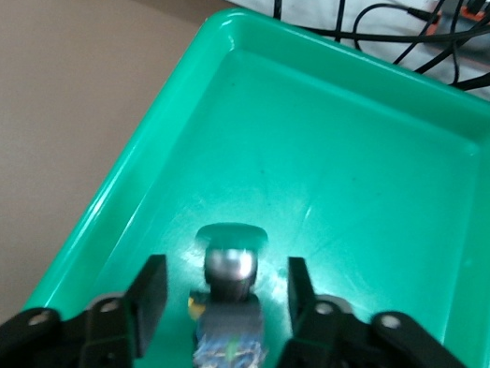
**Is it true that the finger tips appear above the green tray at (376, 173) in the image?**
no

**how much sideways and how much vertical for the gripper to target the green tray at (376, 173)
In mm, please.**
101 right, 28 up

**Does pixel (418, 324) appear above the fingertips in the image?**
no

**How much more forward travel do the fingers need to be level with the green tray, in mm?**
99

